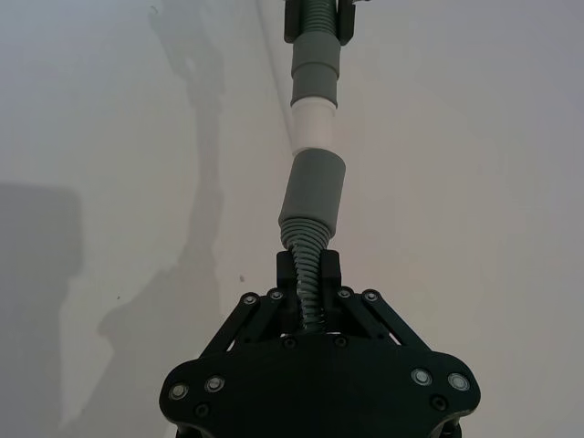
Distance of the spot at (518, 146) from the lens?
0.36 meters
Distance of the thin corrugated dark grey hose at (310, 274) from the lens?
0.16 meters
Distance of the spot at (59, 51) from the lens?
0.21 meters
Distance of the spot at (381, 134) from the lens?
0.46 meters
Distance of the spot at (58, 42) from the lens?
0.21 meters
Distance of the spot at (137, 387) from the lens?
0.18 meters
